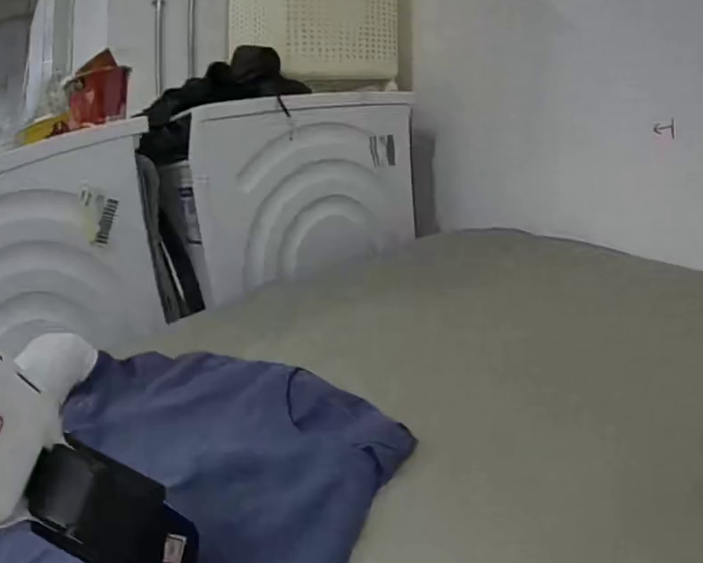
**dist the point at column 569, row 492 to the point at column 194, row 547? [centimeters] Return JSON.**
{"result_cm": 24.4}

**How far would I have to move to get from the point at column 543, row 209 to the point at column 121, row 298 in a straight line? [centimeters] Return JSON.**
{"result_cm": 89.4}

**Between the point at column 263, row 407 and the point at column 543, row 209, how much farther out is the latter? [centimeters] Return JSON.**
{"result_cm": 64.9}

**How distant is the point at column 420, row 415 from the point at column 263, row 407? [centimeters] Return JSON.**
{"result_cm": 15.0}

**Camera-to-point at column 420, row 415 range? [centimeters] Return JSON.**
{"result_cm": 41.3}

